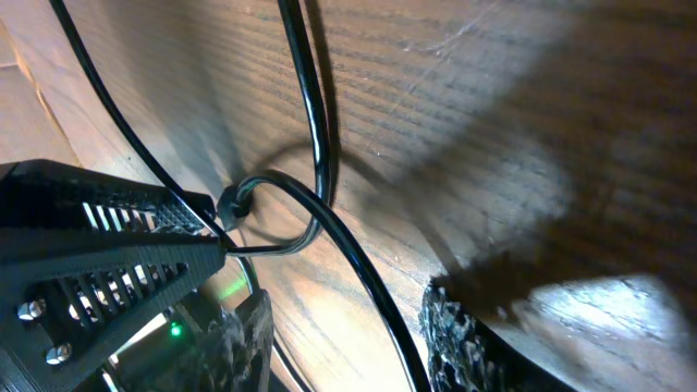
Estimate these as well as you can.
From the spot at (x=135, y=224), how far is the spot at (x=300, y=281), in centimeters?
8.4 cm
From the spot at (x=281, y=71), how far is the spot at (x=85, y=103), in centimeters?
36.5 cm
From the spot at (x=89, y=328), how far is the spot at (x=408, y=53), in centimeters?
14.4 cm
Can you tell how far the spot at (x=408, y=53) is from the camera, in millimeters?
66 mm
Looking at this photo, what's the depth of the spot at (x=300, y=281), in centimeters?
15.5 cm
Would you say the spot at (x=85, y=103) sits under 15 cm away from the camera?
no
